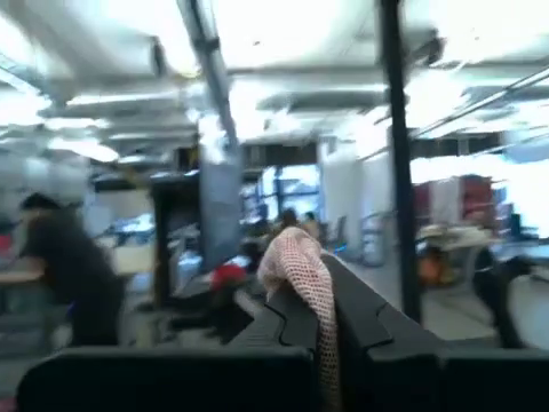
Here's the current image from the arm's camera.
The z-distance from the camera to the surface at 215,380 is 3.5 centimetres.
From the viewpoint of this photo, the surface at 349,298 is 7.6 centimetres away.
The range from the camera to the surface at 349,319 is 6.9 centimetres.
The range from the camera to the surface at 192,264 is 117.2 centimetres.
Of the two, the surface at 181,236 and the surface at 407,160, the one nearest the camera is the surface at 407,160.
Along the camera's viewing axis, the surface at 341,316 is 7.3 centimetres out.
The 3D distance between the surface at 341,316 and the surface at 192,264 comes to 114.4 centimetres.
